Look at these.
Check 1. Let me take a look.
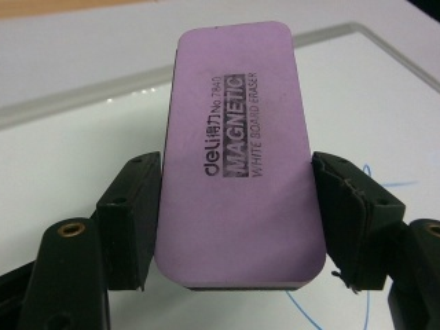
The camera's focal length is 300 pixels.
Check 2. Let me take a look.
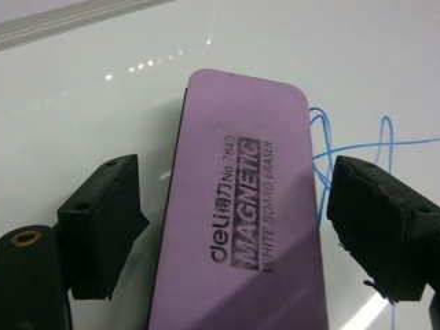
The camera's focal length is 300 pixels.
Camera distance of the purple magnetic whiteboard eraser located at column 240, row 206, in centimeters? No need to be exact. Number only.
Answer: 9
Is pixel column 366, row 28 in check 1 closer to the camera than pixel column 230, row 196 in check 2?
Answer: No.
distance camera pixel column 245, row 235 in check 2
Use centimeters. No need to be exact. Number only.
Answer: 8
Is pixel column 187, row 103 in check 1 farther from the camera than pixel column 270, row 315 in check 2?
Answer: Yes.
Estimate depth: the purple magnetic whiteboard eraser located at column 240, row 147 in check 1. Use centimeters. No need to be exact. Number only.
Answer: 9
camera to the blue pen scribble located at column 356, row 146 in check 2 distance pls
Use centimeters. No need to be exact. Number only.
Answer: 16
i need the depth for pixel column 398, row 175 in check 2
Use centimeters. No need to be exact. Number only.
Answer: 15
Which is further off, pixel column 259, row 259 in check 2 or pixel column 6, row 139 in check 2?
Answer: pixel column 6, row 139 in check 2
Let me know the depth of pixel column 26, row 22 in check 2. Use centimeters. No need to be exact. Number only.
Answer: 15
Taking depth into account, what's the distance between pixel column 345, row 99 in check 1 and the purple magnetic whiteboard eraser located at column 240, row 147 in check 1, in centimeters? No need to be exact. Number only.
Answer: 22
